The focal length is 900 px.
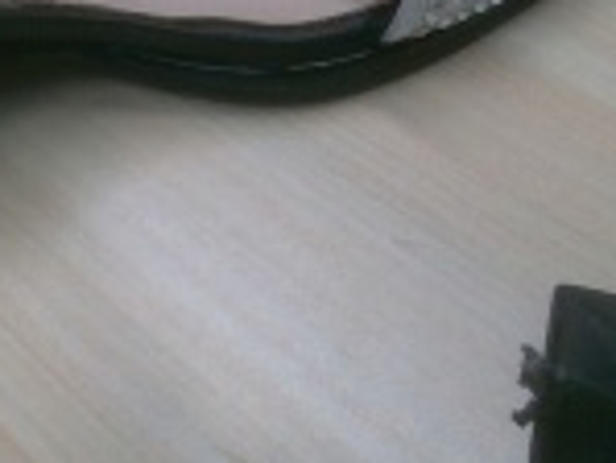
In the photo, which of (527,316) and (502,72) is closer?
(527,316)

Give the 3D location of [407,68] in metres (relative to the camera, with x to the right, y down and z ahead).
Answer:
(0.018, -0.031, 0.177)

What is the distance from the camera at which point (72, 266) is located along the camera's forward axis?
15.4 cm

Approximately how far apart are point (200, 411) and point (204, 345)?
1.2 cm

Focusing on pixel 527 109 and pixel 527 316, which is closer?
pixel 527 316

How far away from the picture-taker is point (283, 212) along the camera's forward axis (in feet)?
0.527

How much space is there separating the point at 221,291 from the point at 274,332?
1.2 centimetres

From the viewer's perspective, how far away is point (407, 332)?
14.7 cm

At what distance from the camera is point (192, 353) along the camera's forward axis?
14.5cm

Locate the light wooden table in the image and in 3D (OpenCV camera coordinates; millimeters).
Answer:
[444,279], at (22, 8, 153)

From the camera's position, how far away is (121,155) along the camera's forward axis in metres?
0.168

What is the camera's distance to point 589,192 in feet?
0.534

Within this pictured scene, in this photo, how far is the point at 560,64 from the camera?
179 mm

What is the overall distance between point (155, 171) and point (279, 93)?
0.028 metres

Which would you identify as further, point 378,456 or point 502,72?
point 502,72

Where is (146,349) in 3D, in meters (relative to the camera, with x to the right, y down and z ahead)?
(-0.027, 0.019, 0.145)

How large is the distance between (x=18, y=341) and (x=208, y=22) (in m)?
0.070

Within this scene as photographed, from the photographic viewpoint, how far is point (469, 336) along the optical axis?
147 mm
